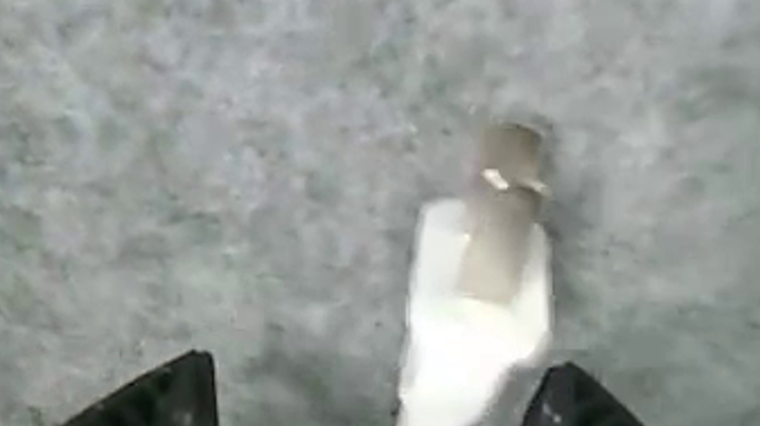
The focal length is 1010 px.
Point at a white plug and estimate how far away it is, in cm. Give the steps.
Position in the image: (481, 244)
Endpoints: (408, 310), (552, 328)
Span in pixels = √((552 − 408)² + (328 − 310)²) = 145 px
True span ≈ 1.7 cm
Depth = focal length × true span ÷ span in pixels = 1010 × 1.7 ÷ 145 = 11.8 cm
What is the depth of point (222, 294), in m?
0.133
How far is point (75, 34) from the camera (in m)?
0.119
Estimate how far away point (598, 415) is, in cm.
11.2
